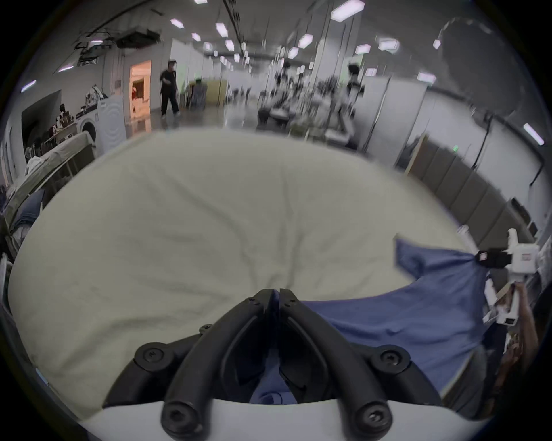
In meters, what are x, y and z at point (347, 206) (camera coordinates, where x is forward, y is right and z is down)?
(0.436, 0.202, -0.043)

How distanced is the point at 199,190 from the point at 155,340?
315 millimetres

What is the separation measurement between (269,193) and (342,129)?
8.288 feet

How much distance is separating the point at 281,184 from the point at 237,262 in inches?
10.88

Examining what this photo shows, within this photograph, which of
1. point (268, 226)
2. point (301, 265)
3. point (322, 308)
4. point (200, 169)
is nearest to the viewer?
point (322, 308)

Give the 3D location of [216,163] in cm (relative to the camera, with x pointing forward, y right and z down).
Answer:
(47.4, -19.0, -18.2)

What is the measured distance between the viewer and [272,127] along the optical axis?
326.2 centimetres

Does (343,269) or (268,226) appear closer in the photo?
(343,269)

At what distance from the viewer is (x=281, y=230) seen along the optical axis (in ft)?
1.014

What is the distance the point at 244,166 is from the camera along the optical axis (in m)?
0.489

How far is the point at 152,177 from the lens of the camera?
1.177 ft

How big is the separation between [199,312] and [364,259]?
30.9 cm

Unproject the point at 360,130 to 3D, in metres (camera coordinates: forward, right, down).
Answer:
(3.056, 1.931, -2.079)

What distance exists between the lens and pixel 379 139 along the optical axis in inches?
99.10

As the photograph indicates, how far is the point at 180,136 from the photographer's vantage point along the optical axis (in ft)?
2.221

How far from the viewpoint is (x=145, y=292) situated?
0.165 metres

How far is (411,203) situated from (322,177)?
519 millimetres

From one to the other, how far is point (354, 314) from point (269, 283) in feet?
0.414

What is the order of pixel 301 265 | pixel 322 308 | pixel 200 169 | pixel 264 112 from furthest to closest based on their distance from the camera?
pixel 264 112
pixel 200 169
pixel 301 265
pixel 322 308

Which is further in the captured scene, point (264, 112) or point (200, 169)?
point (264, 112)

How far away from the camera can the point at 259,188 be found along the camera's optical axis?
40.8cm

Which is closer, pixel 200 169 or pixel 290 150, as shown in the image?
pixel 200 169

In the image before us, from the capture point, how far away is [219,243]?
25.8 cm
